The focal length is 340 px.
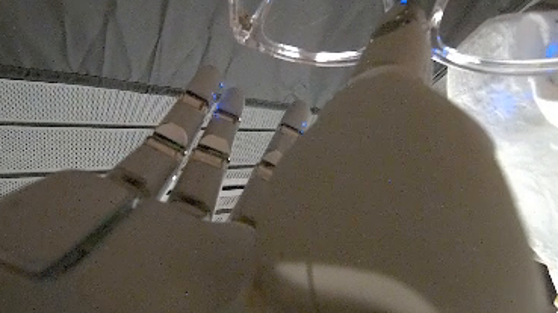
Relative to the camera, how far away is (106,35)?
2.040 ft

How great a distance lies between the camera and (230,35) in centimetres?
69.1

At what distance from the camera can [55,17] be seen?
0.564 meters

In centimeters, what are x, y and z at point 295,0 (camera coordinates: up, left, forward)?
(27.9, -3.1, 64.4)

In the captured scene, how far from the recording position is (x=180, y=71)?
2.470 feet

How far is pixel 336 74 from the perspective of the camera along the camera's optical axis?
89.3 centimetres

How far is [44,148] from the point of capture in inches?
49.67

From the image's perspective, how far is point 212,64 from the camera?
0.752 metres

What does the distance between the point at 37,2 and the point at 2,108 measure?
3.085 ft

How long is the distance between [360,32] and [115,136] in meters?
1.107

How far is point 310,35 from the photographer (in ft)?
2.420

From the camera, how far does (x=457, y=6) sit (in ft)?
2.534

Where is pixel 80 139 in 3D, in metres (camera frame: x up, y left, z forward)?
(0.064, 0.806, 1.335)

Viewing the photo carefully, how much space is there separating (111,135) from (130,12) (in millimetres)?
939

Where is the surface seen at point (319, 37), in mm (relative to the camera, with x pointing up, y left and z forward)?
(247, -90, 748)
